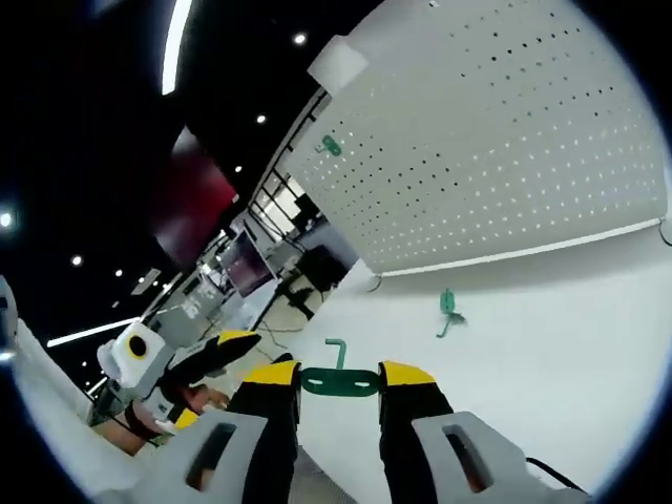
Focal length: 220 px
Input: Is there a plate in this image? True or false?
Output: true
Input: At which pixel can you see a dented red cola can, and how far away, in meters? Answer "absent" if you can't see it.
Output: absent
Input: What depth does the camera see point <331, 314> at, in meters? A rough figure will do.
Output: 0.60
